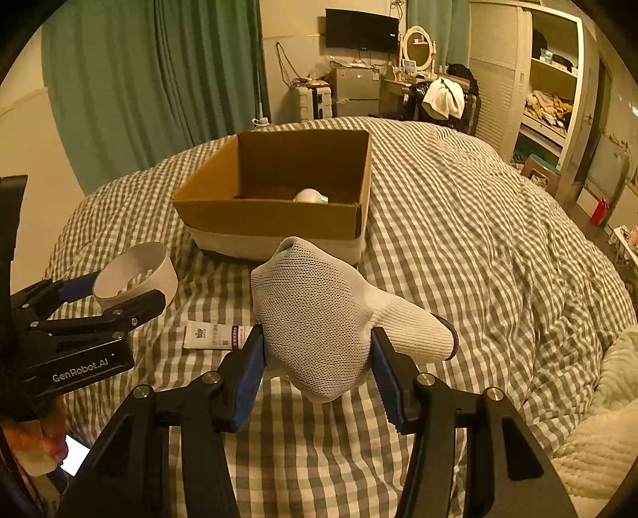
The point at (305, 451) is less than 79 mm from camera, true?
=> no
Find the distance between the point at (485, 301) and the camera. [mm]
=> The point at (485, 301) has a depth from the camera of 272 mm.
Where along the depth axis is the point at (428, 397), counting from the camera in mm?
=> From the lens, the point at (428, 397) is about 61 mm away.
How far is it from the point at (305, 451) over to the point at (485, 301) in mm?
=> The vector from the point at (305, 451) to the point at (485, 301) has a length of 279 mm.
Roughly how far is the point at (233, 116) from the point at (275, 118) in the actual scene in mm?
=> In the real scene, the point at (233, 116) and the point at (275, 118) are separated by 414 mm, point to point.
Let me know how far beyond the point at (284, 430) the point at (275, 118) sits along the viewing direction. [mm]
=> Behind the point at (284, 430), at a greater camera distance, sits the point at (275, 118), by 1856 mm.
